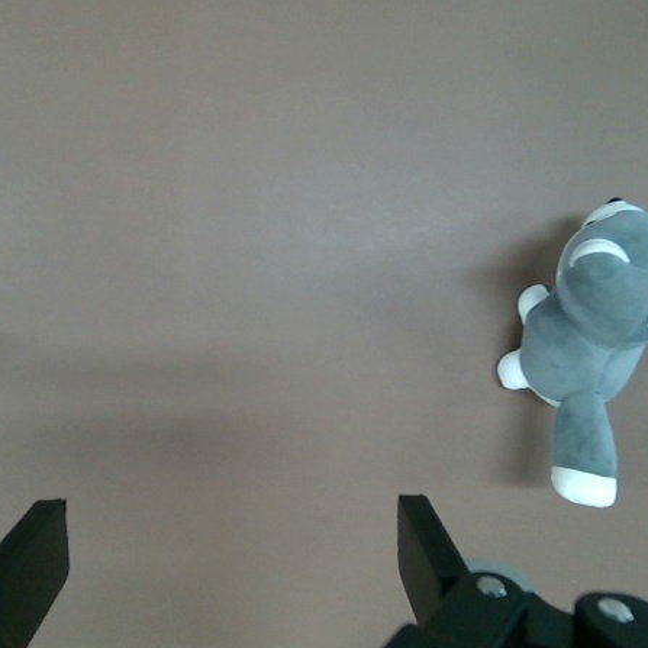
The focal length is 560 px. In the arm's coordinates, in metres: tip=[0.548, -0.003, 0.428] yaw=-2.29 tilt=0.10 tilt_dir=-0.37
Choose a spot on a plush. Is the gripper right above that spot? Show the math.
Plush: pixel (638, 277)
Spot straight below the gripper: (270, 348)
Gap right in the picture ≈ 0.297 m
Gap up in the picture ≈ 0.067 m
Picture right, in the arm's axes = (cos(yaw), sin(yaw)) = (cos(-2.29), sin(-2.29)) = (-0.659, -0.752)
Picture up, in the arm's axes = (-sin(yaw), cos(yaw)) = (0.752, -0.659)
Move = gap right * picture right + gap up * picture up = 0.297 * (-0.659, -0.752) + 0.067 * (0.752, -0.659) = (-0.145, -0.267) m
Goal = tip + move = (0.548, -0.003) + (-0.145, -0.267) = (0.403, -0.270) m
Distance to move = sqrt((-0.145)^2 + (-0.267)^2) = 0.304 m
Lined up (within 0.02 m)? 0.304 >= 0.02, so no
